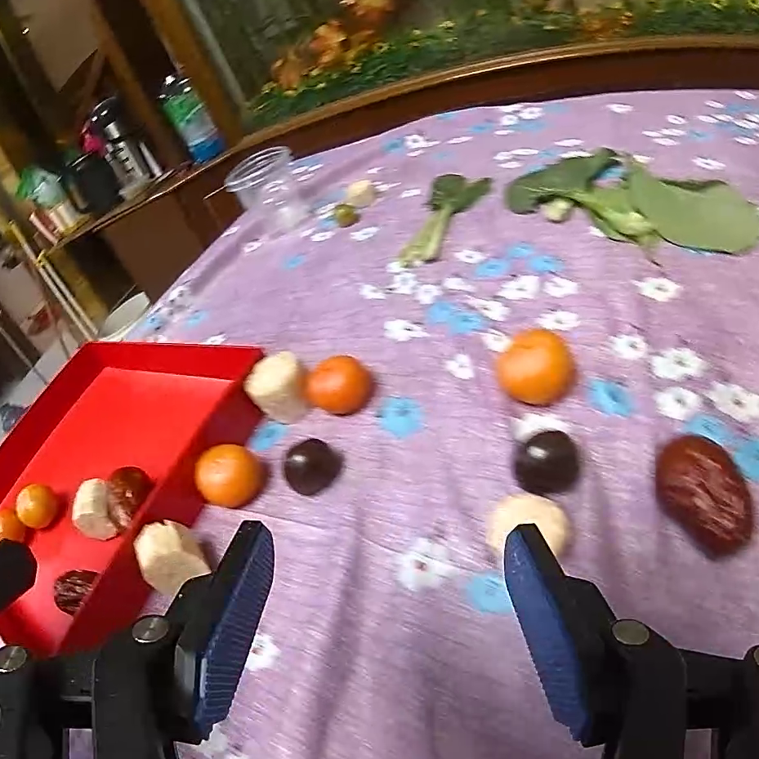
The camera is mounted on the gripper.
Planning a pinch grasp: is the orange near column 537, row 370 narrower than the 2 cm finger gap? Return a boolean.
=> false
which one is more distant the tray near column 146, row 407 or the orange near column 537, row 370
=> the tray
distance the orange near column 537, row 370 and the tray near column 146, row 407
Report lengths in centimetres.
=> 28.7 cm
